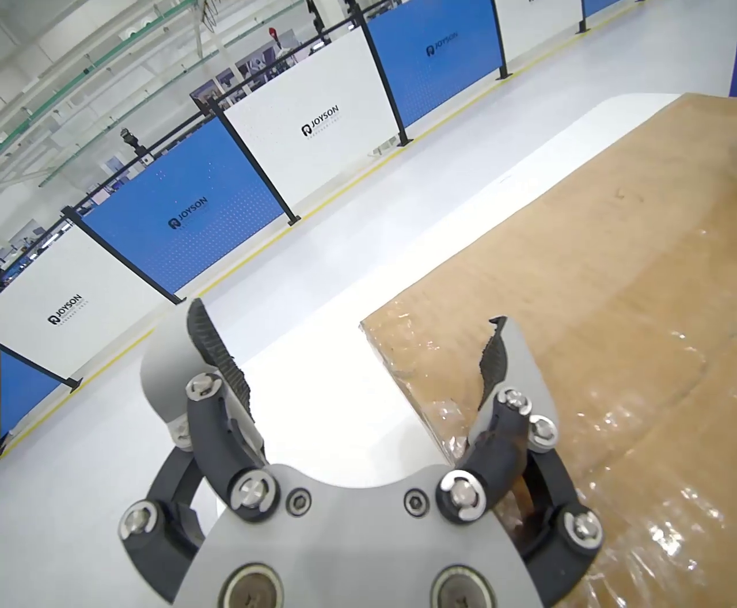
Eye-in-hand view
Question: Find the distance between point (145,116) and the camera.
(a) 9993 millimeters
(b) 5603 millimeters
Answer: (b) 5603 millimeters

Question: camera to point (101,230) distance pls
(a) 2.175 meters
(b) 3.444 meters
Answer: (a) 2.175 meters

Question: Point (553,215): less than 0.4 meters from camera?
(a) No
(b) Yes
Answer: (b) Yes

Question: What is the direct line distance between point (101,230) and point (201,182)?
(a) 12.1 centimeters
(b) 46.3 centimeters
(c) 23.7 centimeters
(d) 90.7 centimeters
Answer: (d) 90.7 centimeters

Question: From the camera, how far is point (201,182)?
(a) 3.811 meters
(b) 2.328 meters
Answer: (b) 2.328 meters

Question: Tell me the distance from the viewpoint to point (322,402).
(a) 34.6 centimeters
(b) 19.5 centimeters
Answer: (a) 34.6 centimeters

